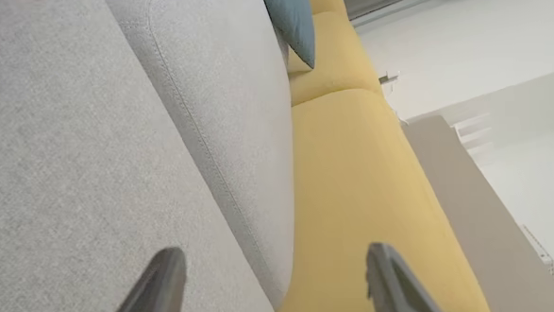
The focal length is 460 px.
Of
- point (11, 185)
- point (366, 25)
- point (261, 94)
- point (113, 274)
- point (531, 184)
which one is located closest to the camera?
point (11, 185)

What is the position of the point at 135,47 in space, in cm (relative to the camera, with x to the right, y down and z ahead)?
(-17.2, -13.0, 57.9)

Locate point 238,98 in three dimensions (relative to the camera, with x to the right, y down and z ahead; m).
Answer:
(-0.062, -0.089, 0.754)

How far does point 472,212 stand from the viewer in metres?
1.393

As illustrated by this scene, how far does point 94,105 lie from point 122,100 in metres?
0.044

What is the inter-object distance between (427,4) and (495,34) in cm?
98.2

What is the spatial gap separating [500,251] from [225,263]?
103.7 cm

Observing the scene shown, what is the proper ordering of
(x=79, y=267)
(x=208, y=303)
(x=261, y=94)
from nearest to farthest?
(x=79, y=267)
(x=208, y=303)
(x=261, y=94)

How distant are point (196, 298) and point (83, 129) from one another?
14.6 cm

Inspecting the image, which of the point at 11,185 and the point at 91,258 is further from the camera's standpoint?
the point at 91,258

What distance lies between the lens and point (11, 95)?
0.748 ft

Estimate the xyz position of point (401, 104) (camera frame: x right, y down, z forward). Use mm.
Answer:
(575, -233, 2187)

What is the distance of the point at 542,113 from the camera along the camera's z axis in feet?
6.655

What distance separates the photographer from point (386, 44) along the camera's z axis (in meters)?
2.971

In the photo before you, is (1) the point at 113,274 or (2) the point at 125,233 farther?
(2) the point at 125,233

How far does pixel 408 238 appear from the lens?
92.3cm

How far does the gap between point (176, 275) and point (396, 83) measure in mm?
2432

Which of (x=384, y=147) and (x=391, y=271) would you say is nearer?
(x=391, y=271)

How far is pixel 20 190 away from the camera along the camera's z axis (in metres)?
0.210

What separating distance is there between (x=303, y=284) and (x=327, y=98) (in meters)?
0.933

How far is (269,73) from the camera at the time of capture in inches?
46.41

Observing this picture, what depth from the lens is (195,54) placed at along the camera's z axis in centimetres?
65.3

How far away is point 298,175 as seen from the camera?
127.7cm
